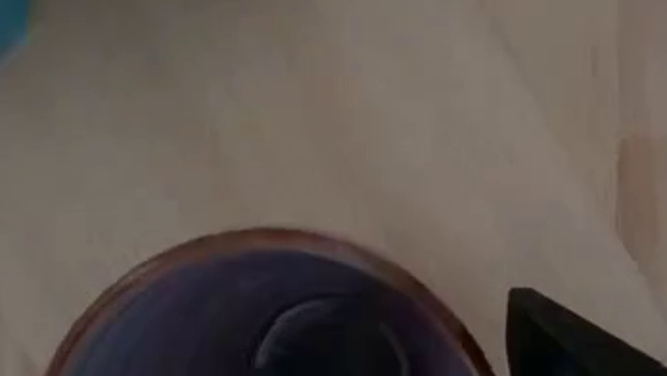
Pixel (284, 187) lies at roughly 0.20 metres from the camera.
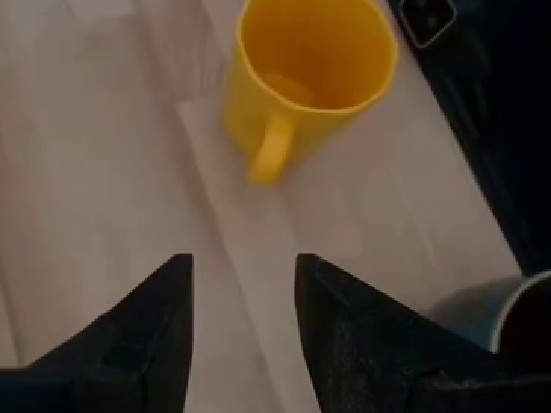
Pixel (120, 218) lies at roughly 0.30 metres from the camera.
